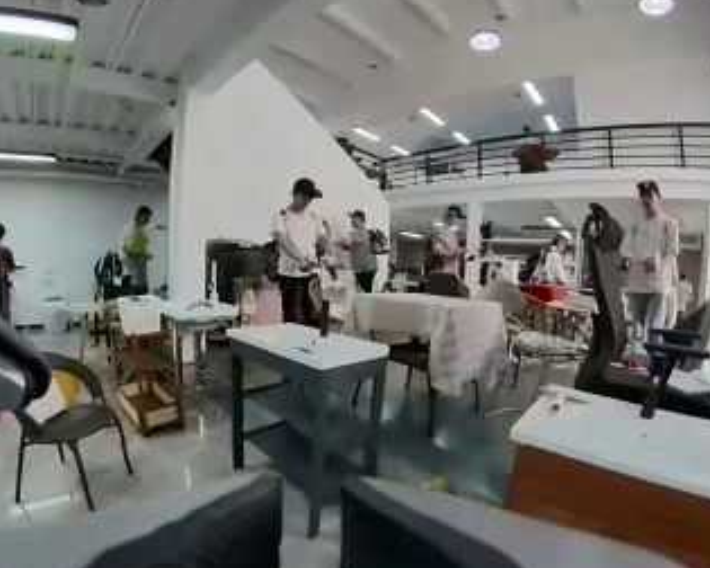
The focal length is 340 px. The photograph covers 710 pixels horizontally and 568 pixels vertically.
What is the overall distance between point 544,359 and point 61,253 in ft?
20.556

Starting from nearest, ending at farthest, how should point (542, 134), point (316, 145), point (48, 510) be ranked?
point (48, 510) → point (316, 145) → point (542, 134)

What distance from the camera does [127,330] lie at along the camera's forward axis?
5.848ft

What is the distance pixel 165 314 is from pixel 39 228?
4.211 m

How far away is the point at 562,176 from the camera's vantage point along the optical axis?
5456 mm

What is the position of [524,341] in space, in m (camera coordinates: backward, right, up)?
(-1.753, 0.915, -0.297)

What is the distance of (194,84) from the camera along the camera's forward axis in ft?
8.139

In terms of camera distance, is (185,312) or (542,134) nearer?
(185,312)

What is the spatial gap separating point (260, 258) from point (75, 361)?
6.928 feet

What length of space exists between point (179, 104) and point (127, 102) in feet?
2.887

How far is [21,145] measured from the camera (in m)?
3.208

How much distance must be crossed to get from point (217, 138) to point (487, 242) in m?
5.231

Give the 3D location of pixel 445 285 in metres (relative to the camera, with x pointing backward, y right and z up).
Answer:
(-3.068, 0.816, -0.006)

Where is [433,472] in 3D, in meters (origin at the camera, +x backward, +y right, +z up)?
(-1.318, 0.352, -0.789)

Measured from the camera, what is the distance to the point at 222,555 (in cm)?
6.8

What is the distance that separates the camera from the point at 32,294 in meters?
3.946

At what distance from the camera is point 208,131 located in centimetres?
287.6

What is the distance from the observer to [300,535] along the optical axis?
1.200 meters

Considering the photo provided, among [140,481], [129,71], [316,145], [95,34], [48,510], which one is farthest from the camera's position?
[316,145]

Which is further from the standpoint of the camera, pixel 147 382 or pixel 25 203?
pixel 25 203

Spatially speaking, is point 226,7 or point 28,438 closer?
point 28,438

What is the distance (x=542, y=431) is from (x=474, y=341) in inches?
40.14

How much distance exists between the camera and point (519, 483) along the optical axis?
2.293 feet
